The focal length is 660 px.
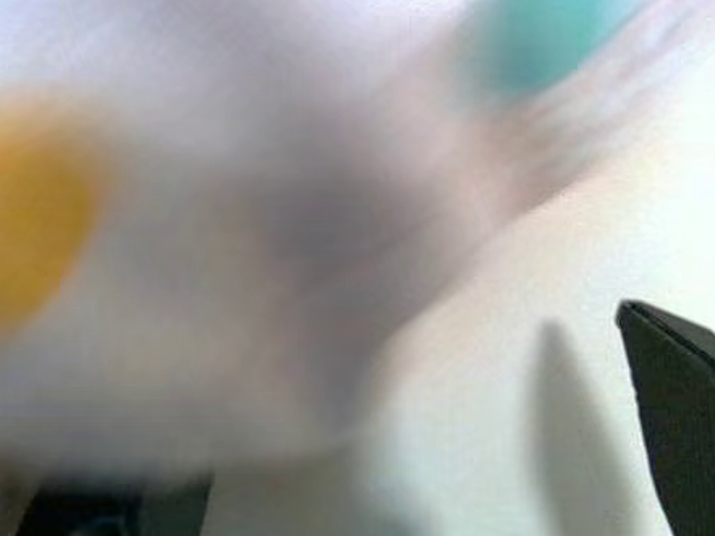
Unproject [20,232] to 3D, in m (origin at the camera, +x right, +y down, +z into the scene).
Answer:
(-0.024, -0.003, 0.047)

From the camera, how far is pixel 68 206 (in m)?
0.049

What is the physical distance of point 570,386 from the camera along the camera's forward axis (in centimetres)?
13.2

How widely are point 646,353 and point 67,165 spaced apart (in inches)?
3.27

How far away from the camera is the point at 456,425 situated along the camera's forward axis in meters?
0.132

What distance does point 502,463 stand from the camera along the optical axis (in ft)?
0.423

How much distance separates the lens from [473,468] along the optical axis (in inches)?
5.09

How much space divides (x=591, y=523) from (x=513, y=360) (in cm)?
3.3

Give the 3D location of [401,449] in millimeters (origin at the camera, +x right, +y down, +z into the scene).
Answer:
(9, 35, 131)

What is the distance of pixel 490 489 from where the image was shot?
12.7cm

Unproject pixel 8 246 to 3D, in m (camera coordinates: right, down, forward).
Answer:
(-0.025, -0.002, 0.047)

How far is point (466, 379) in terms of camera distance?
0.135m

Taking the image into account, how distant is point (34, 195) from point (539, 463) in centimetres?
10.8

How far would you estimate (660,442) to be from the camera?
93 mm

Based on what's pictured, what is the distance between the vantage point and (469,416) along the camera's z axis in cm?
13.3

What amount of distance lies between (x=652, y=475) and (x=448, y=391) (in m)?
0.046
